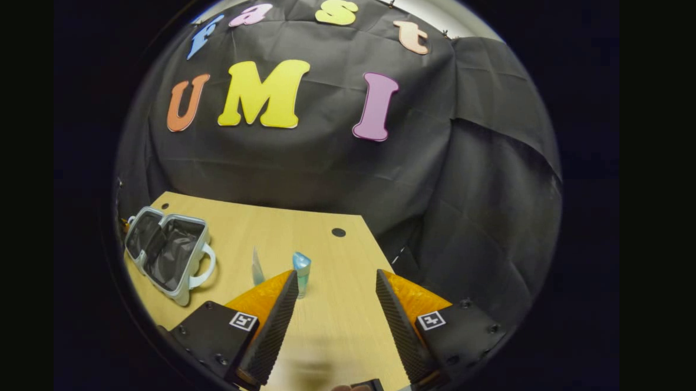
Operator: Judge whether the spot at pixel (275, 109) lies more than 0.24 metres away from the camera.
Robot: yes
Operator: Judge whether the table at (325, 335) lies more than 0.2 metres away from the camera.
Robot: yes
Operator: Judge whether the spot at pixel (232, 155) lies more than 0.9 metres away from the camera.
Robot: no
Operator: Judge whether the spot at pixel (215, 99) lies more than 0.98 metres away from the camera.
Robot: no
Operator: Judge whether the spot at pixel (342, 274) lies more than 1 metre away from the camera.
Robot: no
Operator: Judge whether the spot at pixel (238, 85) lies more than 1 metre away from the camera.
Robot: no
